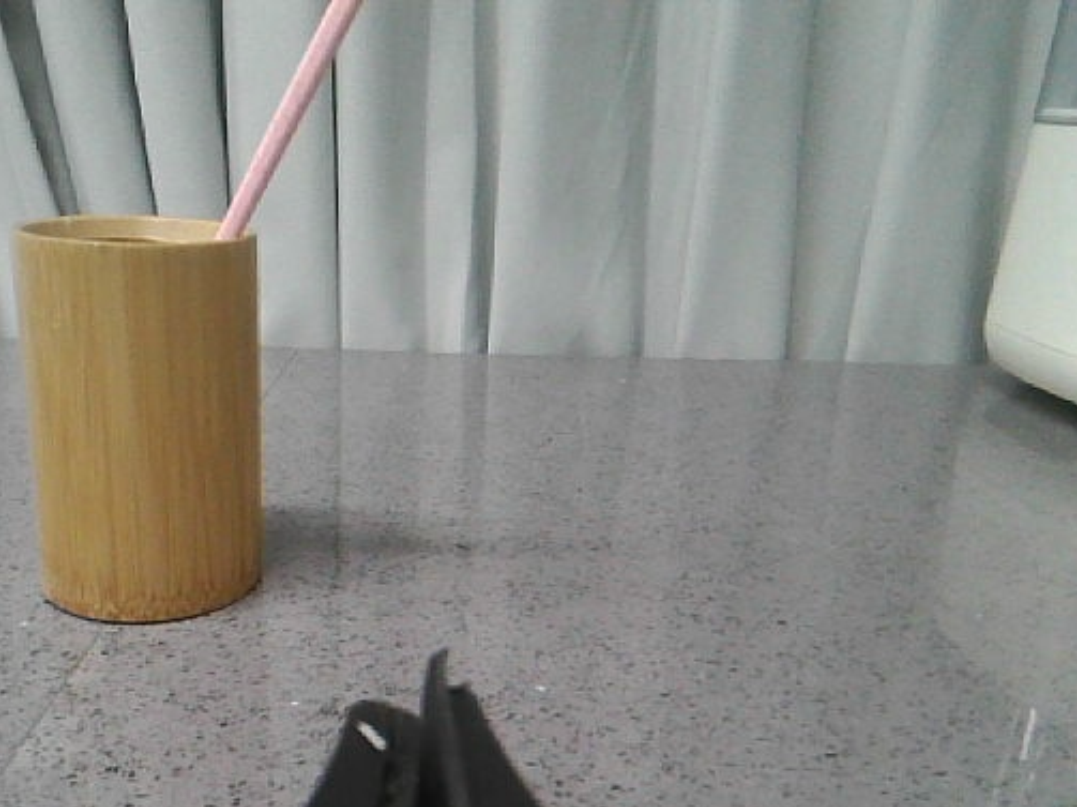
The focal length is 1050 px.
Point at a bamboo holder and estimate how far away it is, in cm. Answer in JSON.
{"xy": [138, 305], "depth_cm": 32.8}
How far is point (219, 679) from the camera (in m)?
0.334
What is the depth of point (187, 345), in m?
0.339
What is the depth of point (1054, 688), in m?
0.336
